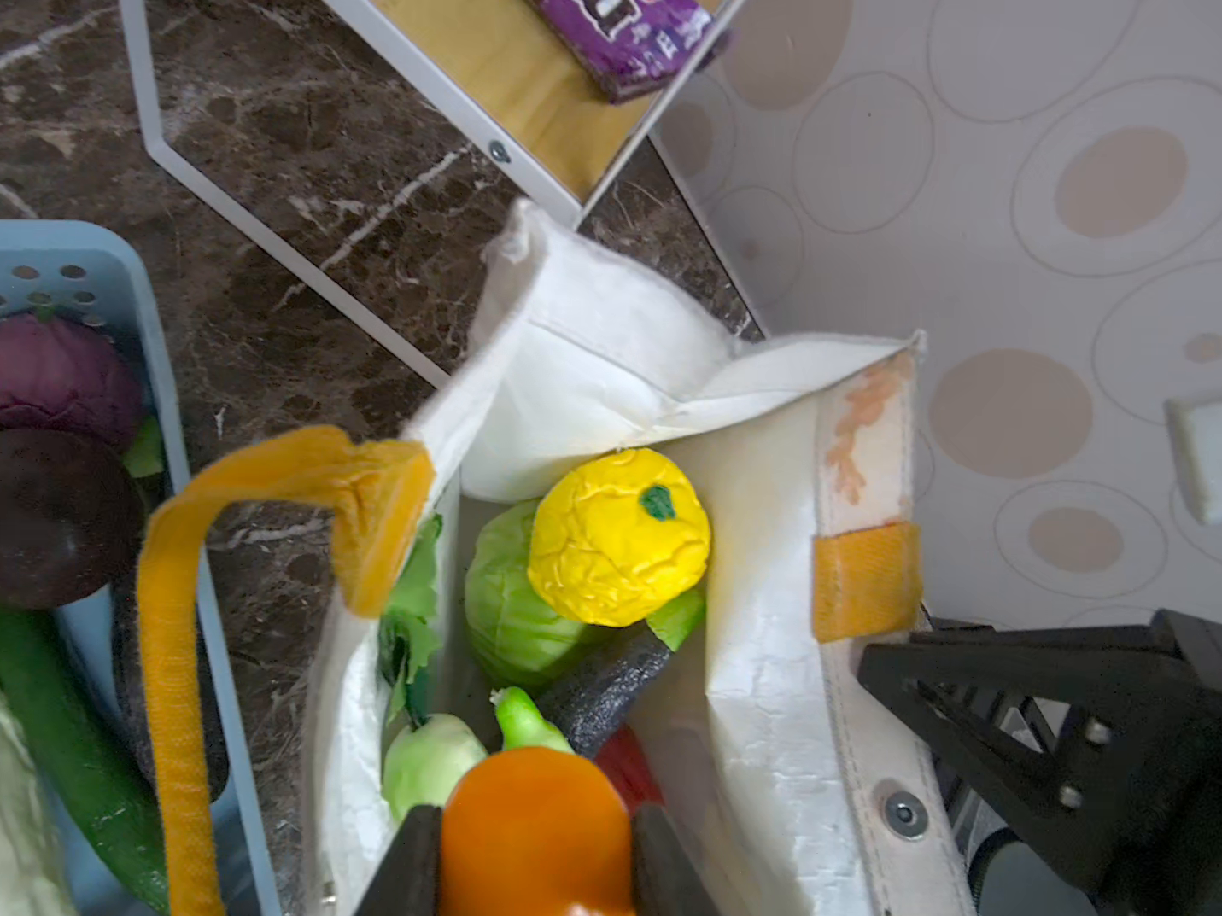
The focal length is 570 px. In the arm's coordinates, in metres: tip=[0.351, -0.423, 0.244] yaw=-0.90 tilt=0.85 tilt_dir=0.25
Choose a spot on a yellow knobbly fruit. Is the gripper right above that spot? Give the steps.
Yellow knobbly fruit: pixel (618, 535)
Spot straight below the gripper: (527, 844)
Gap right in the picture ≈ 0.073 m
Gap up in the picture ≈ 0.074 m
Picture right, in the arm's axes = (cos(yaw), sin(yaw)) = (cos(-0.90), sin(-0.90)) = (0.622, -0.783)
Picture up, in the arm's axes = (-sin(yaw), cos(yaw)) = (0.783, 0.622)
Move = gap right × picture right + gap up × picture up = 0.073 × (0.622, -0.783) + 0.074 × (0.783, 0.622) = (0.103, -0.011) m
Target = tip + move = (0.351, -0.423) + (0.103, -0.011) = (0.454, -0.434) m
Distance to move = √(0.103² + (-0.011)²) = 0.104 m
Lined up (within 0.02 m)? 0.104 ≥ 0.02, so no
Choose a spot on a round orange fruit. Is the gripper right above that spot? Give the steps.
Round orange fruit: pixel (536, 896)
Spot straight below the gripper: (527, 844)
Gap right in the picture ≈ -0.006 m
Gap up in the picture ≈ -0.003 m
Picture right, in the arm's axes = (cos(yaw), sin(yaw)) = (cos(-0.90), sin(-0.90)) = (0.622, -0.783)
Picture up, in the arm's axes = (-sin(yaw), cos(yaw)) = (0.783, 0.622)
Move = gap right × picture right + gap up × picture up = -0.006 × (0.622, -0.783) + (-0.003) × (0.783, 0.622) = (-0.006, 0.003) m
Target = tip + move = (0.351, -0.423) + (-0.006, 0.003) = (0.345, -0.420) m
Distance to move = √((-0.006)² + 0.003²) = 0.007 m
Lined up (within 0.02 m)? 0.007 < 0.02, so yes
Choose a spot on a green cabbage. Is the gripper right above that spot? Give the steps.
Green cabbage: pixel (509, 604)
Spot straight below the gripper: (527, 844)
Gap right in the picture ≈ 0.059 m (as if seen from straight overhead; perspective puts the point's pixel left of the landing spot)
Gap up in the picture ≈ 0.059 m
Picture right, in the arm's axes = (cos(yaw), sin(yaw)) = (cos(-0.90), sin(-0.90)) = (0.622, -0.783)
Picture up, in the arm's axes = (-sin(yaw), cos(yaw)) = (0.783, 0.622)
Move = gap right × picture right + gap up × picture up = 0.059 × (0.622, -0.783) + 0.059 × (0.783, 0.622) = (0.083, -0.009) m
Target = tip + move = (0.351, -0.423) + (0.083, -0.009) = (0.434, -0.432) m
Distance to move = √(0.083² + (-0.009)²) = 0.083 m
Lined up (within 0.02 m)? 0.083 ≥ 0.02, so no
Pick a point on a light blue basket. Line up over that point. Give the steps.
Light blue basket: pixel (137, 293)
Spot straight below the gripper: (527, 844)
Gap right in the picture ≈ -0.100 m
Gap up in the picture ≈ 0.162 m
Picture right, in the arm's axes = (cos(yaw), sin(yaw)) = (cos(-0.90), sin(-0.90)) = (0.622, -0.783)
Picture up, in the arm's axes = (-sin(yaw), cos(yaw)) = (0.783, 0.622)
Move = gap right × picture right + gap up × picture up = -0.100 × (0.622, -0.783) + 0.162 × (0.783, 0.622) = (0.065, 0.179) m
Target = tip + move = (0.351, -0.423) + (0.065, 0.179) = (0.416, -0.244) m
Distance to move = √(0.065² + 0.179²) = 0.190 m
Lined up before the move (within 0.02 m)? 0.190 ≥ 0.02, so no
